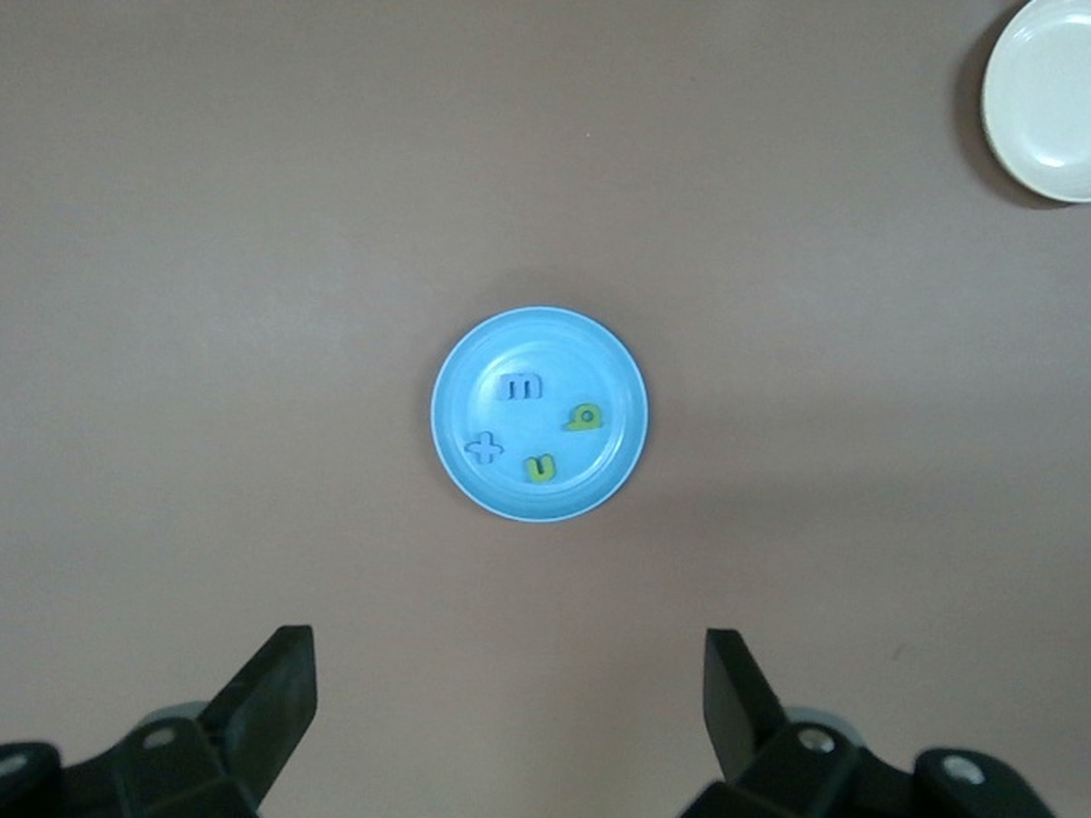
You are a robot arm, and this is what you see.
- Would the blue plate make it through a 4.2 inches-wide passage? Yes or no?
- No
